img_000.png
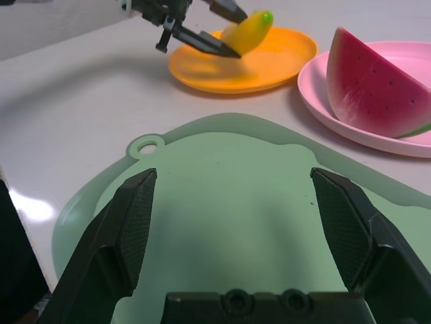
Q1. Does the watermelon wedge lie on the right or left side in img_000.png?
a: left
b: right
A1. b

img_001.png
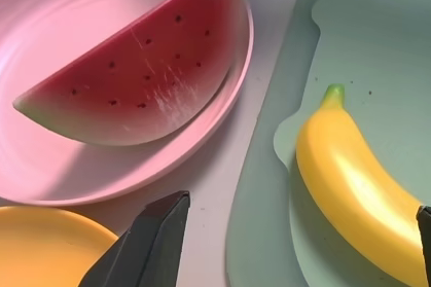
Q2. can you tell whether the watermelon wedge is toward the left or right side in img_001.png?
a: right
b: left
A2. b

